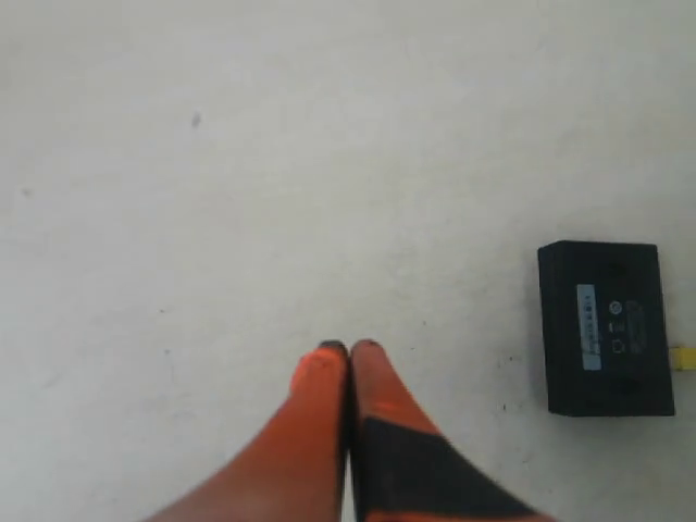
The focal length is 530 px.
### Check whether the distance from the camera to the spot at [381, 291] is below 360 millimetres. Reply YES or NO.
YES

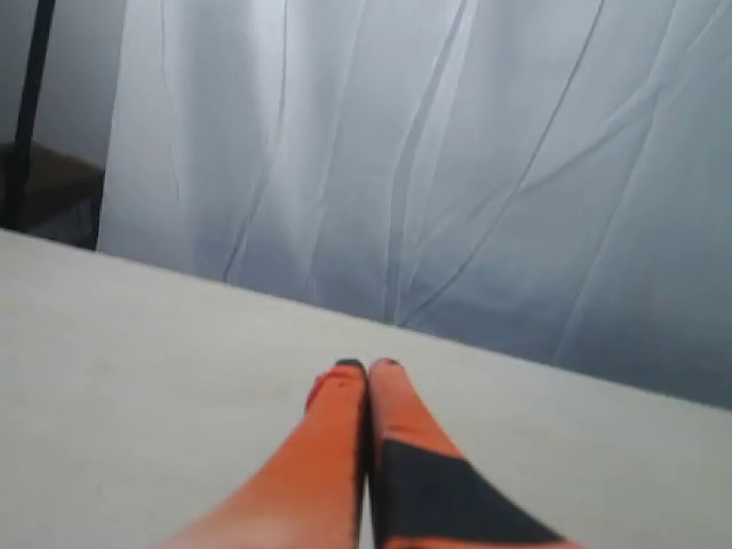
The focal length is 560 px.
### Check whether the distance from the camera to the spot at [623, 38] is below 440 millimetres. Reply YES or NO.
NO

